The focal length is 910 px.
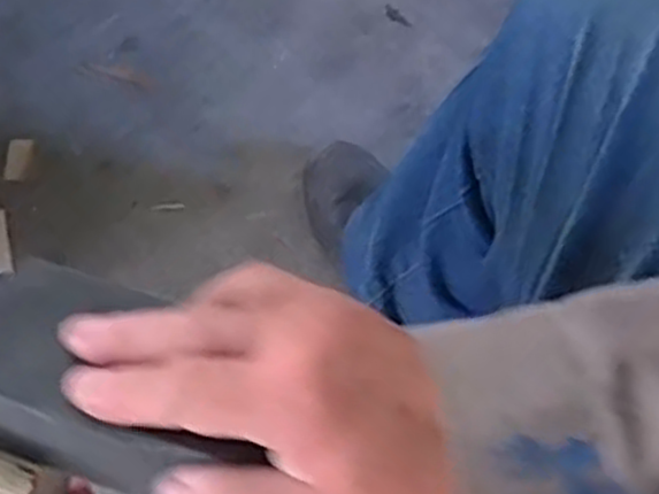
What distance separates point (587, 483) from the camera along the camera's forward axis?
0.299 m

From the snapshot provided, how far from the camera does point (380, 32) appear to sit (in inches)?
40.64

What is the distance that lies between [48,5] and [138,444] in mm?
823

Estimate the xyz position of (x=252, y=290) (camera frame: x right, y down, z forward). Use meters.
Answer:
(-0.031, 0.017, 0.364)

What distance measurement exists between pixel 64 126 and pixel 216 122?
16.3cm

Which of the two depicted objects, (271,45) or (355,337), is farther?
(271,45)

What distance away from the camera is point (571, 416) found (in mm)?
303

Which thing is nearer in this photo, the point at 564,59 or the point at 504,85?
the point at 564,59

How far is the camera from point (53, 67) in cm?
99.9

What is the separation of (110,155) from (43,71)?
133 mm

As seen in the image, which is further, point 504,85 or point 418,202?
point 418,202

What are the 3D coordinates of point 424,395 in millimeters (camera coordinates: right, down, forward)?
(32, 50, 307)

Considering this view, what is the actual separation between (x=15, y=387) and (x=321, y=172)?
57.6cm

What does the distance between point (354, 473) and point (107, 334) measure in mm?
111

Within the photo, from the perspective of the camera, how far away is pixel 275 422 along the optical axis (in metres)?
0.301

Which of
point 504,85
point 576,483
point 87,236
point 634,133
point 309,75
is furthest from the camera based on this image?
point 309,75

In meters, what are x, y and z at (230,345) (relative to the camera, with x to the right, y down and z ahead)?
(-0.035, 0.035, 0.321)

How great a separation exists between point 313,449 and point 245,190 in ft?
2.202

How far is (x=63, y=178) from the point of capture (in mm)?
937

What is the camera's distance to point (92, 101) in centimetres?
98.6

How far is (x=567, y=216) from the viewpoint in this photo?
1.449ft

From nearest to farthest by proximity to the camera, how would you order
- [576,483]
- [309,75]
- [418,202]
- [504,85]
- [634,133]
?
[576,483] → [634,133] → [504,85] → [418,202] → [309,75]

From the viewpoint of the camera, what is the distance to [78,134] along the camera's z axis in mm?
970
